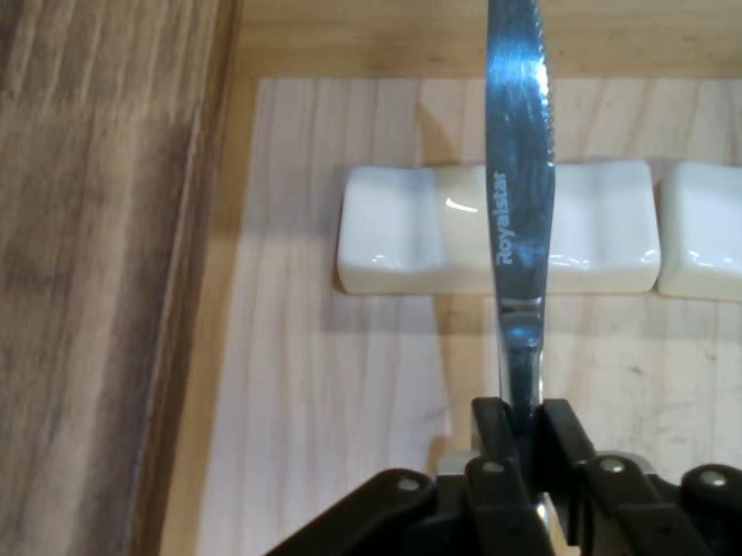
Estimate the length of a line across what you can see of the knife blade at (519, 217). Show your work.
Physical size: about 1.3 cm
Edge pixels: (489, 218), (552, 216)
Apparent size = sqrt((552 - 489)^2 + (218 - 216)^2) = 63 px
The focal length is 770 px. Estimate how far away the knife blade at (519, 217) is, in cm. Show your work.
Depth = focal length * physical size / apparent size = 770 * 1.3 / 63 = 15.9 cm
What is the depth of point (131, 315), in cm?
16.2
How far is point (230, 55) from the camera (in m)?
0.195
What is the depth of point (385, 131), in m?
0.293
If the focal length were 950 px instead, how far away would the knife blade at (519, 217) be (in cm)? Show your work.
Depth = focal length * physical size / apparent size = 950 * 1.3 / 63 = 19.6 cm
